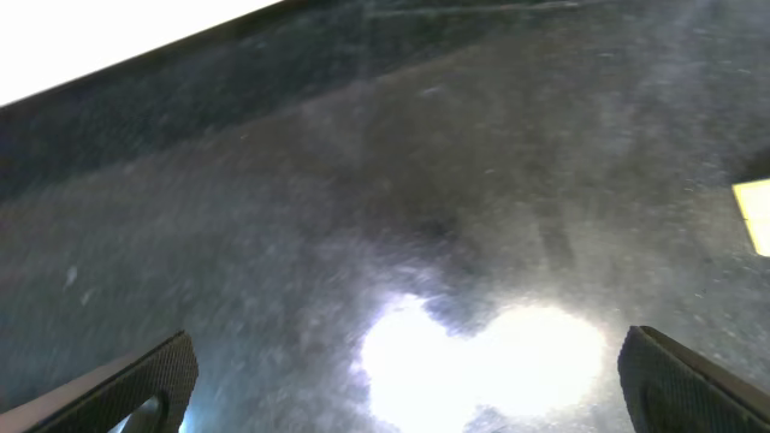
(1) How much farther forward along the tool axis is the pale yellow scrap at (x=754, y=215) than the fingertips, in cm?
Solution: 16.3 centimetres.
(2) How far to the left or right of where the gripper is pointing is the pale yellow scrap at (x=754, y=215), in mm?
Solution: Right: 241 millimetres.
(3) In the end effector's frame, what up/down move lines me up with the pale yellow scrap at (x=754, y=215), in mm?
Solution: Down: 43 millimetres.
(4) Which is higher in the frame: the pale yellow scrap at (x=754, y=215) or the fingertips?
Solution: The pale yellow scrap at (x=754, y=215).
